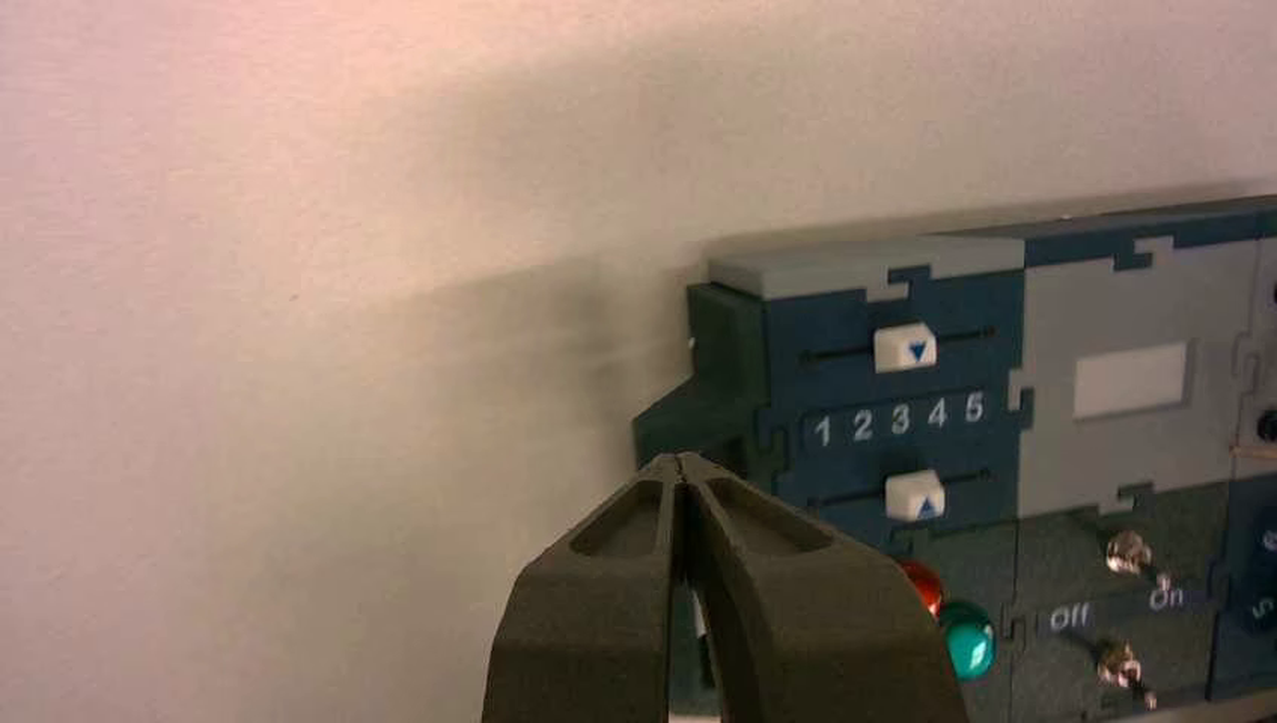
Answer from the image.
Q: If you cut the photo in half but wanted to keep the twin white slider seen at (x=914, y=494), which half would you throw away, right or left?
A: left
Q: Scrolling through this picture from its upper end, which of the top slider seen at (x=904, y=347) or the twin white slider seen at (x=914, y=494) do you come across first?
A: the top slider
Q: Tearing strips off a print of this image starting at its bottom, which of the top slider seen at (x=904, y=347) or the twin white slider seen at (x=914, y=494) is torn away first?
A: the twin white slider
